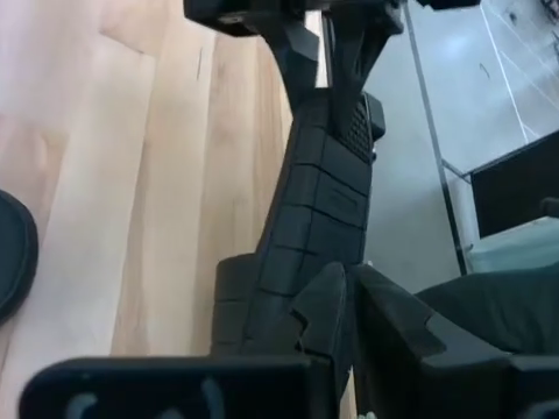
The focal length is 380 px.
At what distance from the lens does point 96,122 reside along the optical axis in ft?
0.888

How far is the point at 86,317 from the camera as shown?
0.735ft

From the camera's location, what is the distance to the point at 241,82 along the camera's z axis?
37.6cm

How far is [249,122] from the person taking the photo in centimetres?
36.1

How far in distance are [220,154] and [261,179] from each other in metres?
0.043

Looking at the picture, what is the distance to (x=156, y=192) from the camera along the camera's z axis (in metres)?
0.278

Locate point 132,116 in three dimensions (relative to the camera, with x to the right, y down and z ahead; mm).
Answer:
(-107, -68, 289)

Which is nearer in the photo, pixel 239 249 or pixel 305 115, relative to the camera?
pixel 305 115

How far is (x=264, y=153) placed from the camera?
1.176ft

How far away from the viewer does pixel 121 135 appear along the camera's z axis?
0.279m

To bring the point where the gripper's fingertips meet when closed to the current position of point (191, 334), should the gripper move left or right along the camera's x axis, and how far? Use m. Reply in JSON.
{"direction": "left", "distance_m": 0.078}

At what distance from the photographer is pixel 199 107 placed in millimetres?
331

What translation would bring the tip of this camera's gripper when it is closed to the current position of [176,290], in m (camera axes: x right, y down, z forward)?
(-0.089, 0.034, 0.153)

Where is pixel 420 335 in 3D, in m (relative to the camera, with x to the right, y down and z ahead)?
(0.024, 0.021, 0.061)

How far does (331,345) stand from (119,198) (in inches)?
9.18

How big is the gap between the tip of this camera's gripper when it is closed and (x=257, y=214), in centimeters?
22.2

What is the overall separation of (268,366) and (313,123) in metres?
0.213

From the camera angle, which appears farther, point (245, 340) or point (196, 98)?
point (196, 98)

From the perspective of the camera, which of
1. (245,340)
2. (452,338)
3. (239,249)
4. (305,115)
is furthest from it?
(239,249)

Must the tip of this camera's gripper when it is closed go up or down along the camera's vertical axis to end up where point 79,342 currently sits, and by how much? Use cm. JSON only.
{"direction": "down", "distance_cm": 5.4}

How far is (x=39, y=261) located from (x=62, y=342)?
0.153 ft

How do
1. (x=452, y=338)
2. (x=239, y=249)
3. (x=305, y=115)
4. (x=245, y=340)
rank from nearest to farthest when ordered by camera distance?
(x=452, y=338) < (x=245, y=340) < (x=305, y=115) < (x=239, y=249)

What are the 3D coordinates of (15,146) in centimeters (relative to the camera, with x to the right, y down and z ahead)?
(-15.4, -3.7, 23.6)

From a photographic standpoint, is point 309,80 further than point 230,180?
No

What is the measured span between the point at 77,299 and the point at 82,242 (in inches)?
1.35

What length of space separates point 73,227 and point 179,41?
0.197 meters

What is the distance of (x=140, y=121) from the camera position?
0.292 meters
